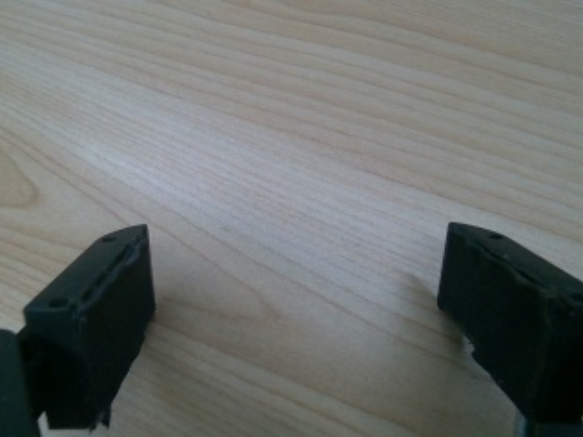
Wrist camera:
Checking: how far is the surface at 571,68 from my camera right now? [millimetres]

159 mm

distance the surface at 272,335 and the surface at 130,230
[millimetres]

44 mm

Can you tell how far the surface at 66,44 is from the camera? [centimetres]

15.0 cm

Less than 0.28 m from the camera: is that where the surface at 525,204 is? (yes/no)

yes

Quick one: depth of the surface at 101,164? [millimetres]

123 mm

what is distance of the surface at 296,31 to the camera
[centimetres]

16.1 cm

